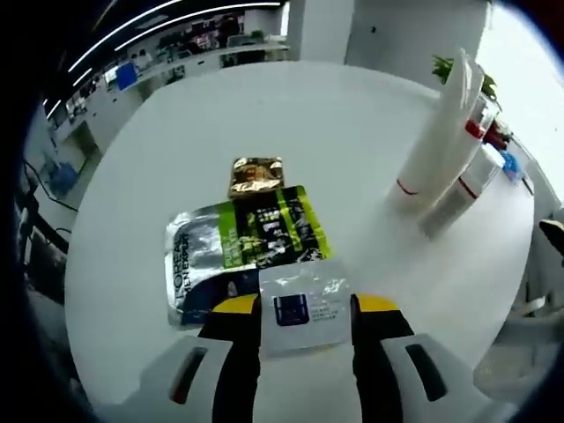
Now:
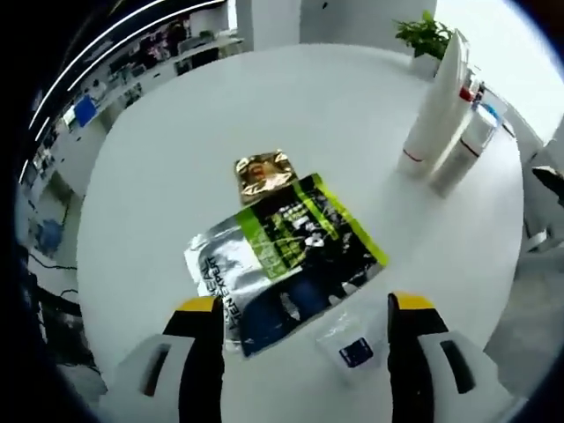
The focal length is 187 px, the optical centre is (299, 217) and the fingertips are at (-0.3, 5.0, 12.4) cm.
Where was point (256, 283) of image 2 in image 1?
[212, 266]
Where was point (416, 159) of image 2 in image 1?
[407, 191]
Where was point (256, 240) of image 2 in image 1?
[226, 230]
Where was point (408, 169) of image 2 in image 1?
[398, 201]
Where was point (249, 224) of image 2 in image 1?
[227, 216]
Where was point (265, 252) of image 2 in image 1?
[230, 243]
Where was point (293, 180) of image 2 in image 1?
[278, 187]
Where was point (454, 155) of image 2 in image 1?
[449, 193]
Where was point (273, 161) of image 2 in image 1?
[268, 167]
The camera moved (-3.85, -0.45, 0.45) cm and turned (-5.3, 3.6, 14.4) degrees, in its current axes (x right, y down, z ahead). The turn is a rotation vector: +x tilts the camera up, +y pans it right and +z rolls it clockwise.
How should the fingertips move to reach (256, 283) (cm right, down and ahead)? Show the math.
Match in image 1: (212, 266)
Lens distortion: too large to triangulate
Estimated depth ~ 14.3 cm
Right of the camera ~ -3.6 cm
Down from the camera ~ 5.4 cm
From the fingertips = (right, down, depth) - fingertips = (-3.6, 5.4, 14.3) - (-0.3, 5.0, 12.4) = (-3.3, 0.4, 1.9) cm
If I closed now, would that point be between the fingertips? no
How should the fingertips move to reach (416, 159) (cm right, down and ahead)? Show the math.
Match in image 1: (407, 191)
Lens distortion: too large to triangulate
Estimated depth ~ 17.0 cm
Right of the camera ~ 12.9 cm
Down from the camera ~ -6.4 cm
From the fingertips = (right, down, depth) - fingertips = (12.9, -6.4, 17.0) - (-0.3, 5.0, 12.4) = (13.2, -11.4, 4.6) cm
If I closed now, would that point be between the fingertips? no
